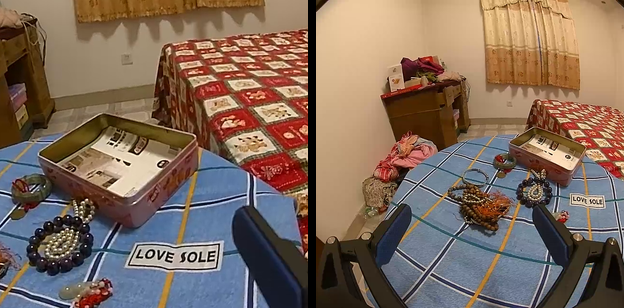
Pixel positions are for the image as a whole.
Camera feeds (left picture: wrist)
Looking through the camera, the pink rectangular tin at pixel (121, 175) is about 43.5 centimetres away.
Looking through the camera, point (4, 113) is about 135.9 centimetres away.
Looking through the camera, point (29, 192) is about 39.6 centimetres away.
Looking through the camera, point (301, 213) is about 32.9 centimetres away.
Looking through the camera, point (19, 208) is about 39.1 centimetres away.
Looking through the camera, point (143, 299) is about 25.6 centimetres away.
